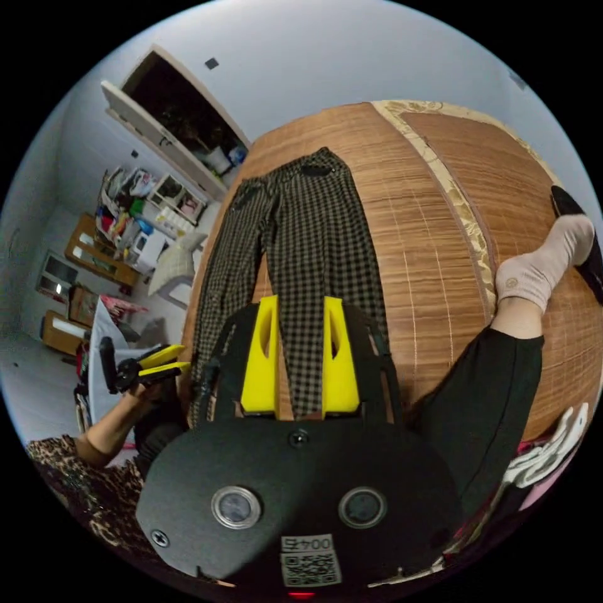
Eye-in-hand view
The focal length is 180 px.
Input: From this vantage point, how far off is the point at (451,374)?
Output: Approx. 21.9 centimetres
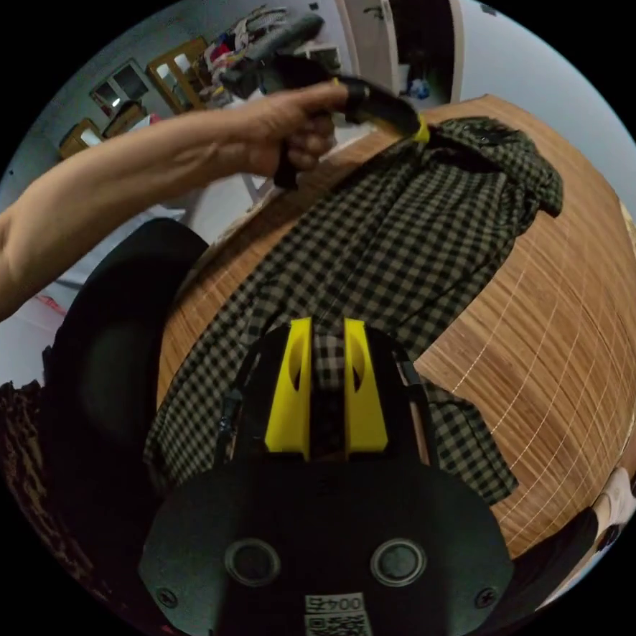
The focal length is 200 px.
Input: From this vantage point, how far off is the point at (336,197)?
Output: Approx. 22.3 centimetres
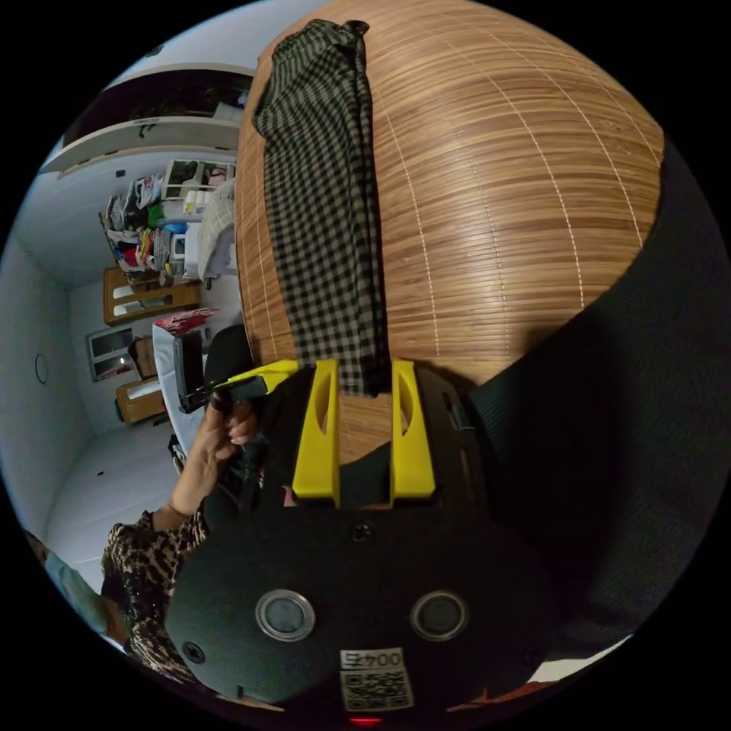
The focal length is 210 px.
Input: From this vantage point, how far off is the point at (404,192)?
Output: Approx. 15.5 centimetres
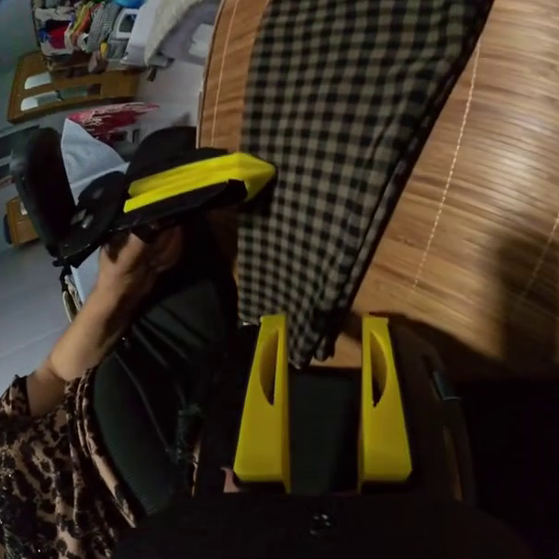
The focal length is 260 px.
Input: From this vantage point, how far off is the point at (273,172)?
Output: Approx. 21.1 centimetres
